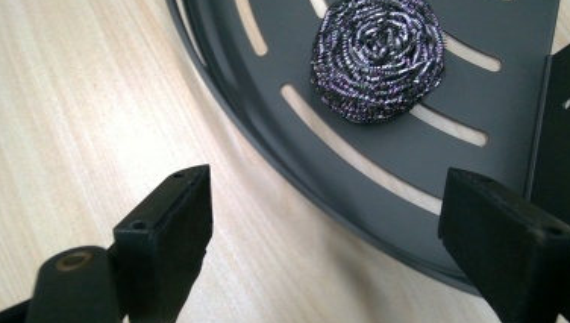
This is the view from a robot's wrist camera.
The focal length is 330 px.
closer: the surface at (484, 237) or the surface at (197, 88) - the surface at (484, 237)
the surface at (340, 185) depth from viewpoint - 16.8 cm
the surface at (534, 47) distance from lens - 16.7 cm
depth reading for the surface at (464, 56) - 17.1 cm
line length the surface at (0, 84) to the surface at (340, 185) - 20.7 cm
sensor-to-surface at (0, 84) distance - 19.8 cm
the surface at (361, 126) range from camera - 17.1 cm
